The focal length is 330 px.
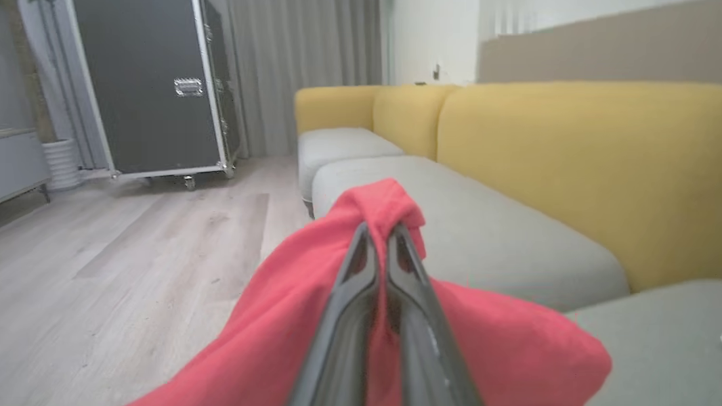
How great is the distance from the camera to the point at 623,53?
944 mm

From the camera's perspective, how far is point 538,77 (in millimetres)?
1308

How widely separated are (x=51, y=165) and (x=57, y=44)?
119.8cm

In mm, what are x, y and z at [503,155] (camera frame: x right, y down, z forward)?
(479, -158, 1087)

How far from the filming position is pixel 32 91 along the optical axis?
2.29 m

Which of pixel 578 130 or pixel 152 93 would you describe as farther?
pixel 152 93

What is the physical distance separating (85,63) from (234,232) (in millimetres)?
1406

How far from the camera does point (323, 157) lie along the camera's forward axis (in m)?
1.67

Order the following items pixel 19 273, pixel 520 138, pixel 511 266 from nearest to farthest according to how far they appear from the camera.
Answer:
pixel 511 266, pixel 520 138, pixel 19 273

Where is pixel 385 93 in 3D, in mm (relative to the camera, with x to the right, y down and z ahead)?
(178, -784, 2356)

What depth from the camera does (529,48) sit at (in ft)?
4.38

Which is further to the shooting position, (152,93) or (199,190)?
(199,190)

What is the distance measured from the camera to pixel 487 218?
30.85 inches

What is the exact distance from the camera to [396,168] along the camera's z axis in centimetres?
127.2

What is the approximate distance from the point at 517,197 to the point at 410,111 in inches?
38.55

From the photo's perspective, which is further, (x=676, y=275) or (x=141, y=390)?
(x=141, y=390)

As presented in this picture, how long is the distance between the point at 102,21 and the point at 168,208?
1.13 m

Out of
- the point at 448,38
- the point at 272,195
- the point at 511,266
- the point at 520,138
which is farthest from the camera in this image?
the point at 272,195

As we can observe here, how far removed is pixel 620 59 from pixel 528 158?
0.43 m

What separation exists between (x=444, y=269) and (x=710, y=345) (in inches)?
14.46

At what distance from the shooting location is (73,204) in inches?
85.11

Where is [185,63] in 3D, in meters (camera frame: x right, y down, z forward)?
(-1.079, -0.865, 2.085)

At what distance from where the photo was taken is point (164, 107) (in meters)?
2.13
